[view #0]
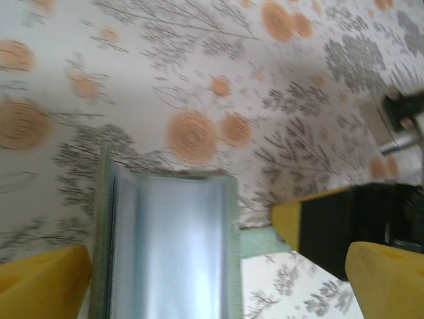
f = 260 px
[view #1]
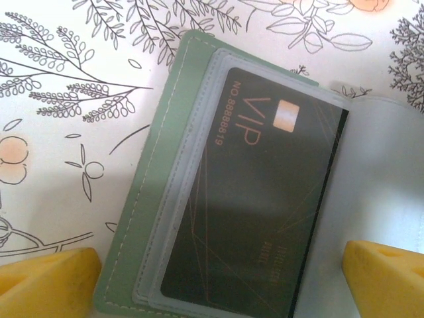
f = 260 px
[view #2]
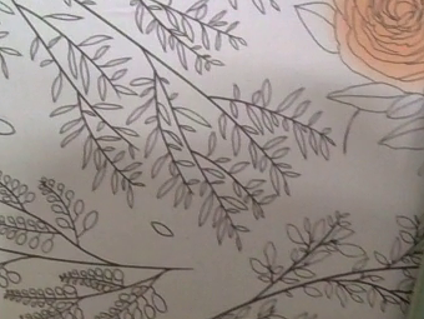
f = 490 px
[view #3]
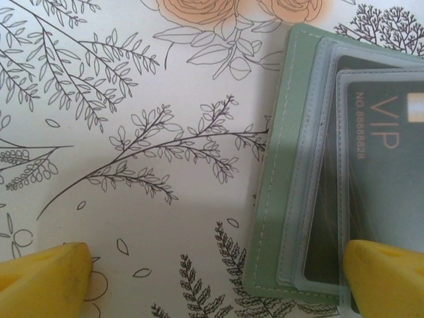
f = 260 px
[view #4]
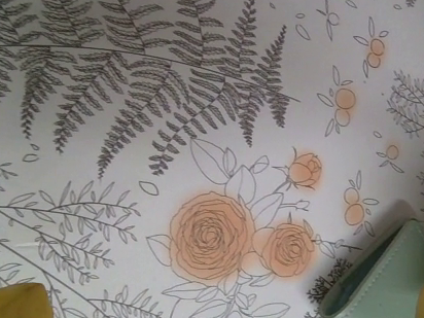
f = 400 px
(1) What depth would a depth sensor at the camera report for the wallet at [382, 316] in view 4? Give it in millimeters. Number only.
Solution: 190
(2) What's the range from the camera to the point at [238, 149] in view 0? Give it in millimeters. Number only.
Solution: 214
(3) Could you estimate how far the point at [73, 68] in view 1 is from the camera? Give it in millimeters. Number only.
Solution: 98
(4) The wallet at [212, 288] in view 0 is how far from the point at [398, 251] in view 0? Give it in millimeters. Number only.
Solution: 119
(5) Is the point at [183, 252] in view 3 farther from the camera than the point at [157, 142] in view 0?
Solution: No.
